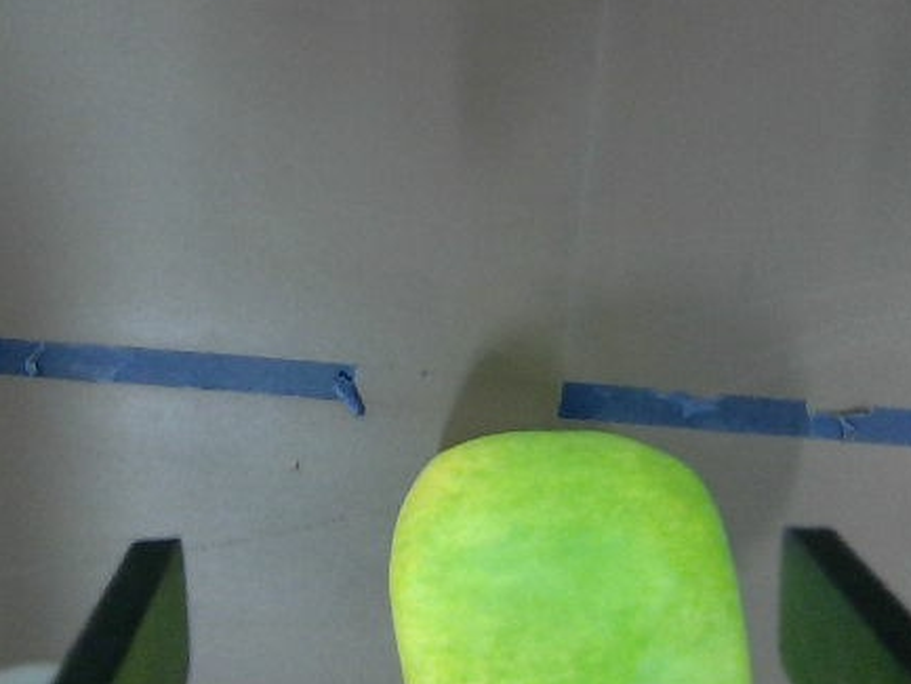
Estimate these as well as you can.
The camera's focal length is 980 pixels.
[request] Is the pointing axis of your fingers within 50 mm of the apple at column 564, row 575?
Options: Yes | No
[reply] Yes
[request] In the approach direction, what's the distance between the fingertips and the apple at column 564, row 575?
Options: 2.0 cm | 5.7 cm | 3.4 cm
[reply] 3.4 cm
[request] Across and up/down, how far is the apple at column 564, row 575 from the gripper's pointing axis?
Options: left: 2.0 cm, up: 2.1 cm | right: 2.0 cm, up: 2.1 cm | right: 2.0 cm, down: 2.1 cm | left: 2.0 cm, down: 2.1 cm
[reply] right: 2.0 cm, down: 2.1 cm
